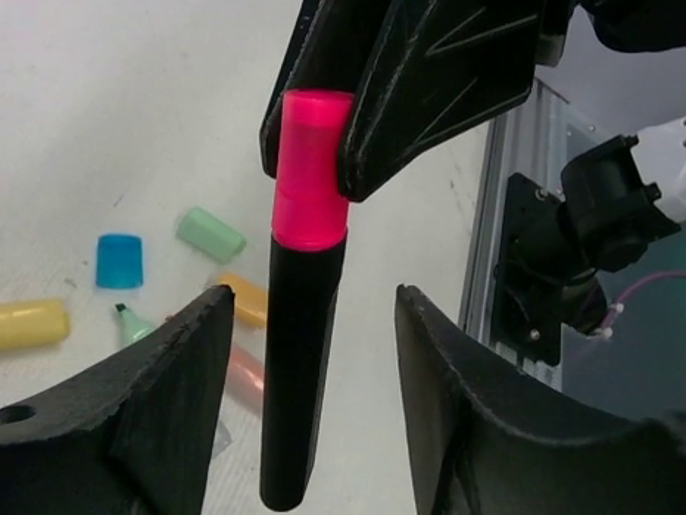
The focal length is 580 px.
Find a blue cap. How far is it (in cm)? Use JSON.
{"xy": [118, 268], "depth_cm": 34.2}
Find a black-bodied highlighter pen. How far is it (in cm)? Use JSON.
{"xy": [308, 224], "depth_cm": 12.5}
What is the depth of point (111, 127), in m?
0.40
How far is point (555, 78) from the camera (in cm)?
73.6
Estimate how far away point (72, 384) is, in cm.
8.5
